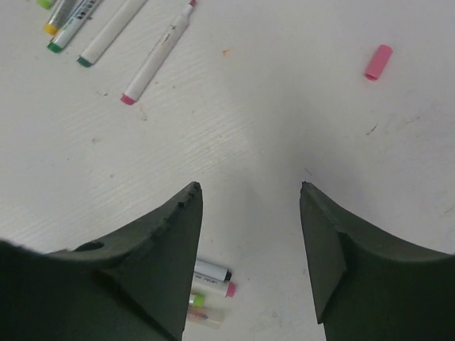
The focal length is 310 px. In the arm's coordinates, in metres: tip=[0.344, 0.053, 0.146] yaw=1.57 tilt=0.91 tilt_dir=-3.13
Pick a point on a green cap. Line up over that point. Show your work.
Green cap: pixel (51, 47)
Where the gripper would land: (254, 176)
Offset right in the picture ≈ -0.182 m
Offset up in the picture ≈ 0.115 m
Picture right, in the arm's axes = (cos(yaw), sin(yaw)) = (cos(1.57), sin(1.57)) = (0.001, 1.000)
Picture up, in the arm's axes = (-sin(yaw), cos(yaw)) = (-1.000, 0.001)
Move = offset right * picture right + offset up * picture up = -0.182 * (0.001, 1.000) + 0.115 * (-1.000, 0.001) = (-0.115, -0.182) m
New position = tip + move = (0.344, 0.053) + (-0.115, -0.182) = (0.229, -0.129) m
Length of the move = sqrt((-0.115)^2 + (-0.182)^2) = 0.215 m
Lined up to begin with (within 0.02 m)? 0.215 >= 0.02, so no
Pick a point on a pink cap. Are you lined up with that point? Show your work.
Pink cap: pixel (383, 55)
Where the gripper would land: (254, 176)
Offset right in the picture ≈ 0.115 m
Offset up in the picture ≈ 0.110 m
Picture right, in the arm's axes = (cos(yaw), sin(yaw)) = (cos(1.57), sin(1.57)) = (0.001, 1.000)
Picture up, in the arm's axes = (-sin(yaw), cos(yaw)) = (-1.000, 0.001)
Move = offset right * picture right + offset up * picture up = 0.115 * (0.001, 1.000) + 0.110 * (-1.000, 0.001) = (-0.110, 0.115) m
New position = tip + move = (0.344, 0.053) + (-0.110, 0.115) = (0.234, 0.168) m
Length of the move = sqrt((-0.110)^2 + 0.115^2) = 0.159 m
Lined up (within 0.02 m)? 0.159 >= 0.02, so no
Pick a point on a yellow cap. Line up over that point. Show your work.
Yellow cap: pixel (50, 29)
Where the gripper would land: (254, 176)
Offset right in the picture ≈ -0.184 m
Offset up in the picture ≈ 0.131 m
Picture right, in the arm's axes = (cos(yaw), sin(yaw)) = (cos(1.57), sin(1.57)) = (0.001, 1.000)
Picture up, in the arm's axes = (-sin(yaw), cos(yaw)) = (-1.000, 0.001)
Move = offset right * picture right + offset up * picture up = -0.184 * (0.001, 1.000) + 0.131 * (-1.000, 0.001) = (-0.131, -0.184) m
New position = tip + move = (0.344, 0.053) + (-0.131, -0.184) = (0.213, -0.131) m
Length of the move = sqrt((-0.131)^2 + (-0.184)^2) = 0.226 m
Lined up to begin with (within 0.02 m)? 0.226 >= 0.02, so no
